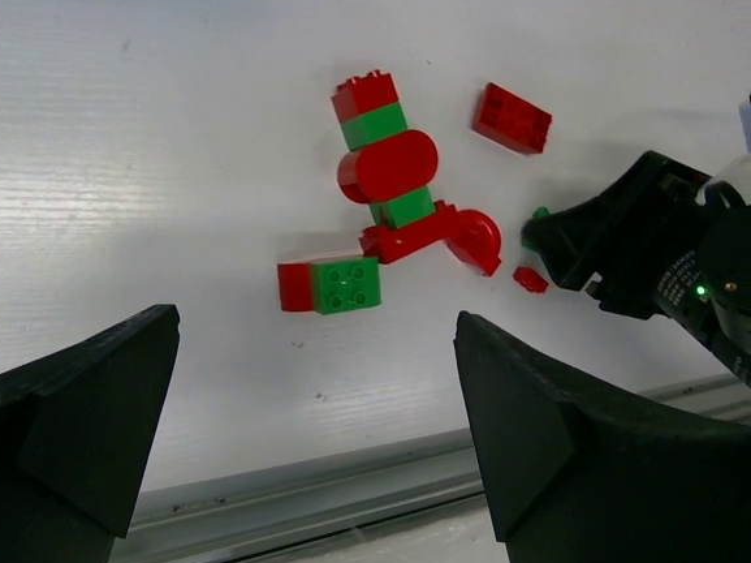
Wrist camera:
camera-to-green brick at [344, 284] distance ... 31.6 centimetres
sideways offset of the green brick at [344, 284] from fingertips ... 1.1 centimetres to the right
